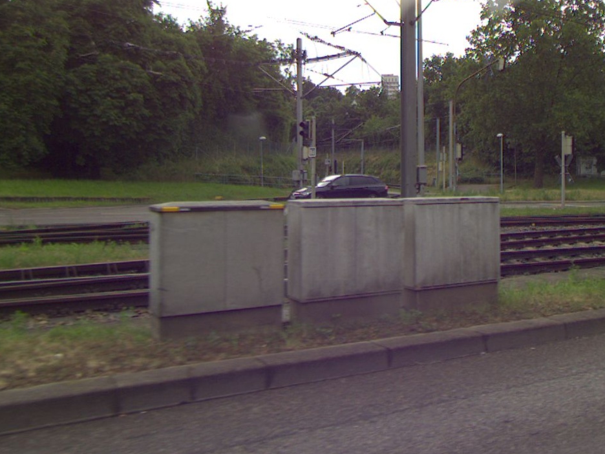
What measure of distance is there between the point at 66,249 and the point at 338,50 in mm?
22803

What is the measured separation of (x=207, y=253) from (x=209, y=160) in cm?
4858

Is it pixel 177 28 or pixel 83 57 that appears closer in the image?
pixel 83 57

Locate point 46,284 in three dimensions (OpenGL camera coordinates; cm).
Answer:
(-316, -66, -821)

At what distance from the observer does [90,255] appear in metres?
11.2

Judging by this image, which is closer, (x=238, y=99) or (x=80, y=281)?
(x=80, y=281)

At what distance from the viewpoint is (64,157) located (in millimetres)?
47961

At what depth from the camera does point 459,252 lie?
6.55m

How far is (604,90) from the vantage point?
47255 mm

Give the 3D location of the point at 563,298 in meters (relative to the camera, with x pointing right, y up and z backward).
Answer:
(2.76, -0.72, -6.64)

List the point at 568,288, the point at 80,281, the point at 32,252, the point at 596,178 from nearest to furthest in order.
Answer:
the point at 568,288, the point at 80,281, the point at 32,252, the point at 596,178

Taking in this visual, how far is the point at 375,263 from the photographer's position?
604 centimetres

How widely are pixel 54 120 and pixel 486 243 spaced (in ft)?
124

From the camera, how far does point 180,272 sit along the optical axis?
17.2 feet

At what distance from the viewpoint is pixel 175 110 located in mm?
39424

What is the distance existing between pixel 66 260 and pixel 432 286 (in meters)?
6.80

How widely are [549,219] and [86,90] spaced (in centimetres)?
2574

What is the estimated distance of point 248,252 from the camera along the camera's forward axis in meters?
5.49

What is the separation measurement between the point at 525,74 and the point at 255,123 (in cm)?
2630

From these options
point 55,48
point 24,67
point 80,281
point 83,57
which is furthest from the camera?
point 83,57

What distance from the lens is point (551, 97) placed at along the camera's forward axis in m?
49.4

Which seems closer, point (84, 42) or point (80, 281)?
point (80, 281)

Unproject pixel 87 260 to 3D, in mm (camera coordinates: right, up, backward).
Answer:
(-3221, -475, -9891)
